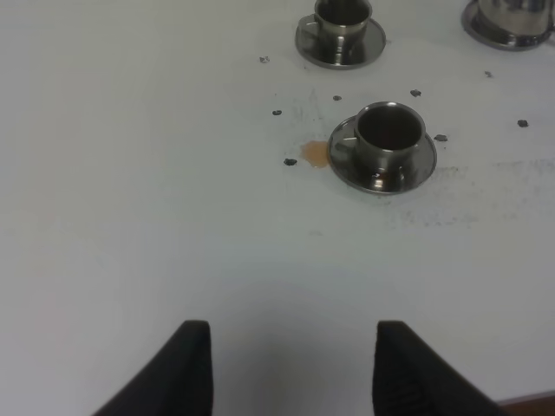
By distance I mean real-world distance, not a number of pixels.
Operator: How far is pixel x=304, y=340 located from pixel x=289, y=336?
Robot: 0.011 meters.
Operator: Please report the distance between the lens and pixel x=115, y=364.
Robot: 0.349 meters.
Operator: I wonder if pixel x=289, y=336 is further away from the camera than pixel x=432, y=94. Yes or no?
Robot: No.
Operator: Please report the distance between the lens and pixel x=304, y=340.
Robot: 0.362 meters.
Operator: Pixel x=474, y=90: less than 0.2 meters from camera? Yes or no?
Robot: No.
Operator: what depth is pixel x=450, y=35 at
Robot: 0.564 meters.
Operator: Find the depth of pixel x=129, y=72.
Robot: 0.515 meters.
Operator: Pixel x=450, y=35 is how far from pixel x=474, y=90?
Robot: 0.085 meters.
